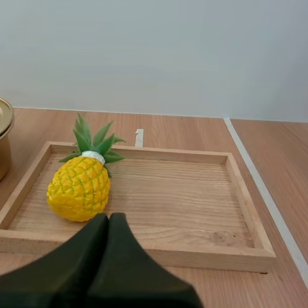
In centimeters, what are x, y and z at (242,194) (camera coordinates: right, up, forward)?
(10.0, -4.6, 29.0)

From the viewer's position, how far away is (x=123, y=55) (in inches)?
16.62

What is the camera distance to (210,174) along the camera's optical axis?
1.102 ft

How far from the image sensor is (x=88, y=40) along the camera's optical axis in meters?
0.407

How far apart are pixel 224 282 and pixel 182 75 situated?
13.14 inches

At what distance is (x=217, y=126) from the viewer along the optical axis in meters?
0.466

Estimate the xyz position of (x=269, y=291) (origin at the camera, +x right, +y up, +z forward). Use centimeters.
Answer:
(10.1, -12.1, 22.3)

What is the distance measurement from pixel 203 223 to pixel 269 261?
0.069 meters

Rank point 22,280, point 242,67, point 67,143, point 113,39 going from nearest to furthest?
point 22,280 < point 67,143 < point 113,39 < point 242,67

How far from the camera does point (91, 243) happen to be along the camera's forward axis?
81 mm

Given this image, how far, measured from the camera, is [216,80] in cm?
44.9

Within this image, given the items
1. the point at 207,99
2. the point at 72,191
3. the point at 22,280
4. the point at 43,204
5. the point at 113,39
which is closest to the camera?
the point at 22,280

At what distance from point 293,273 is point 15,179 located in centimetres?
32.7

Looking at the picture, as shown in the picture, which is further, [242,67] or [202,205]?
[242,67]

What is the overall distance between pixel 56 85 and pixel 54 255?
439 millimetres

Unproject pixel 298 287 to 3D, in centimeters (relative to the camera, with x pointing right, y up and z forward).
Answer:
(12.9, -11.9, 22.8)

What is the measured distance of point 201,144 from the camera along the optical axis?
0.411 metres

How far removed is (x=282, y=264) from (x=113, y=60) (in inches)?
14.84

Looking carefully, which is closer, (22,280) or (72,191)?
(22,280)

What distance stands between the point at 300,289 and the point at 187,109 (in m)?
0.333

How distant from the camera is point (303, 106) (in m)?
0.479

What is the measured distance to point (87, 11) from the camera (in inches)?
15.08

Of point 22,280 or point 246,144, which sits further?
point 246,144
